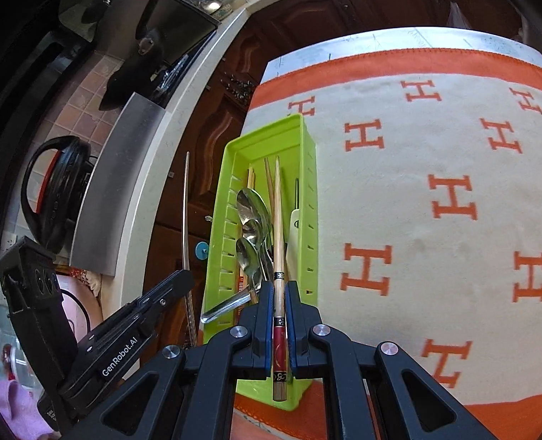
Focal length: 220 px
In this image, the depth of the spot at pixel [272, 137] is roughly 0.266 m.
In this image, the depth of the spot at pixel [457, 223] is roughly 0.142 m.
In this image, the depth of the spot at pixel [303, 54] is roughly 0.355 m.
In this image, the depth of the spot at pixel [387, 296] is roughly 0.163 m.
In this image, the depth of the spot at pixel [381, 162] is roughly 0.202 m.
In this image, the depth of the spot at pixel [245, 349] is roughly 0.072 m.
